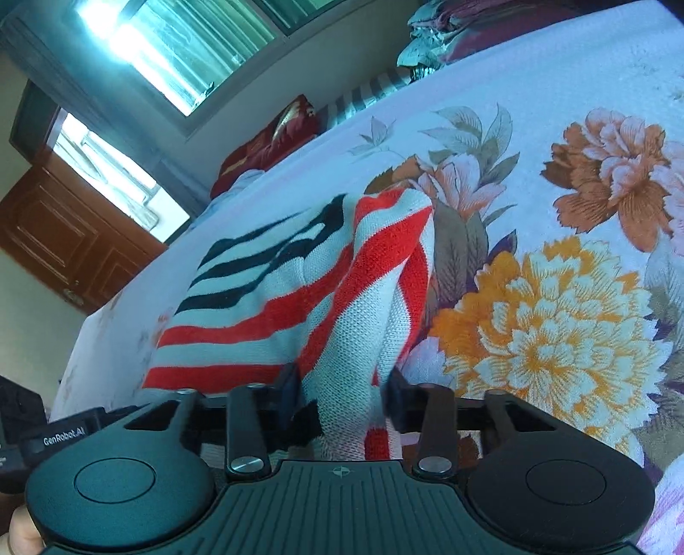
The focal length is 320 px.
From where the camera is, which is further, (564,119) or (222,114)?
(222,114)

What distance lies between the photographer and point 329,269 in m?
0.157

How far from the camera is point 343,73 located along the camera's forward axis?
148.7 cm

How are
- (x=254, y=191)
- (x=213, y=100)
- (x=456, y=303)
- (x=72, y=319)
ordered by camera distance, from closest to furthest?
(x=456, y=303) < (x=254, y=191) < (x=213, y=100) < (x=72, y=319)

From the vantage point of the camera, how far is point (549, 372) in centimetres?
11.0

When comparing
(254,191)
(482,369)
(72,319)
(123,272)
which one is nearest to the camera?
(482,369)

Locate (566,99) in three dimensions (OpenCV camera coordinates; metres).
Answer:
(0.178, -0.146, 0.178)

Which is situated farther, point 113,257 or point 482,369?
point 113,257

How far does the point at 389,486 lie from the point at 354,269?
0.282ft

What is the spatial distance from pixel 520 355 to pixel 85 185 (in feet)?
10.397

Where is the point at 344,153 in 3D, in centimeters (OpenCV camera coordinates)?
(0.3, -13.9, 33.7)

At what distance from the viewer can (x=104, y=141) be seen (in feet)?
5.058

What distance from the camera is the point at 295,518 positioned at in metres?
0.041

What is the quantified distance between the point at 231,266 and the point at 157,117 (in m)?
2.039

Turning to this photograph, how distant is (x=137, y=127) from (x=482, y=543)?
2282mm

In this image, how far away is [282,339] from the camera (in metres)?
0.150

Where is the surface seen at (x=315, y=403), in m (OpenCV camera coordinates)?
(-0.009, 0.043, 0.104)

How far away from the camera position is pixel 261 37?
1454 mm

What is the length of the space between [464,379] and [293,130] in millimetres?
1389

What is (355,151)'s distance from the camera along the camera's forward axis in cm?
32.4

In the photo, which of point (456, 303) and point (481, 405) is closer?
point (481, 405)

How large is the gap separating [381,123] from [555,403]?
322mm

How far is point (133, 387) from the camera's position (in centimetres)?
36.9
